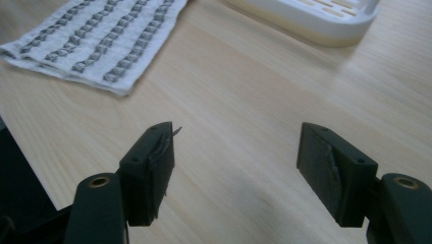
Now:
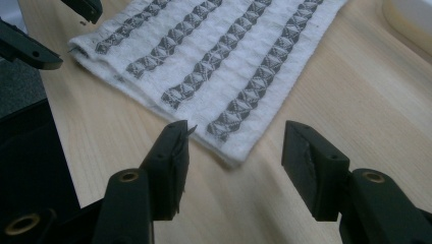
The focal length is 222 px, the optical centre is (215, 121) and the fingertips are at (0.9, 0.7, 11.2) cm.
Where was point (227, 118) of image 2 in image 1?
[117, 70]
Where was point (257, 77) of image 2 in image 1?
[137, 46]
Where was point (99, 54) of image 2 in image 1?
[23, 53]
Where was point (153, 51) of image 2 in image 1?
[64, 45]
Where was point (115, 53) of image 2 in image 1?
[35, 51]
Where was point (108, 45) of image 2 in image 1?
[29, 47]
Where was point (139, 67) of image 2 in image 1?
[54, 55]
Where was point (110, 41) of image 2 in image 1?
[31, 45]
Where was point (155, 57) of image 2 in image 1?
[66, 48]
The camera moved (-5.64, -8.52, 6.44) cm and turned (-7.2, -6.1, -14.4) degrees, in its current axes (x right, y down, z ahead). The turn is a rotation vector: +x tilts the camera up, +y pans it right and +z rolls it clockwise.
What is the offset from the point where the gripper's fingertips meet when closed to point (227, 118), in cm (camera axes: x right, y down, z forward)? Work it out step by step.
Match in image 1: (117, 70)
Lens distortion: small
With the camera's turn undone = (117, 70) rotated by (7.2, 6.1, 14.4) degrees = (159, 22)
Shift in y = 22 - 118 = -96 px
Pixels from centre = 22 - 121 = -99 px
Depth = (focal length · move down - pixels from centre · move ahead) / shift = (222 · (-8.52) - (-99) · 6.44) / (-96) = (-1891.44 - (-637.56)) / (-96) = -1253.88 / (-96) = 13.1 cm
Right of the camera = (x - centre x) · depth / focal length = (227 - 215) · 13.1 / 222 = 0.7 cm
Down from the camera = (y - centre y) · depth / focal length = (118 - 121) · 13.1 / 222 = -0.2 cm
Offset = (right, down, depth) - fingertips = (0.7, -0.2, 13.1) - (0.9, 0.7, 11.2) = (-0.2, -0.9, 1.9) cm
Between the fingers? no
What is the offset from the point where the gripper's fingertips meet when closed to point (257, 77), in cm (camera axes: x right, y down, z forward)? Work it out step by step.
Match in image 1: (137, 46)
Lens distortion: small
With the camera's turn undone = (137, 46) rotated by (7.2, 6.1, 14.4) degrees = (184, 1)
Shift in y = 1 - 77 = -76 px
Pixels from centre = 1 - 121 = -120 px
Depth = (focal length · move down - pixels from centre · move ahead) / shift = (222 · (-8.52) - (-120) · 6.44) / (-76) = (-1891.44 - (-772.8)) / (-76) = -1118.64 / (-76) = 14.7 cm
Right of the camera = (x - centre x) · depth / focal length = (257 - 215) · 14.7 / 222 = 2.8 cm
Down from the camera = (y - centre y) · depth / focal length = (77 - 121) · 14.7 / 222 = -2.9 cm
Offset = (right, down, depth) - fingertips = (2.8, -2.9, 14.7) - (0.9, 0.7, 11.2) = (1.9, -3.6, 3.5) cm
Between the fingers? no
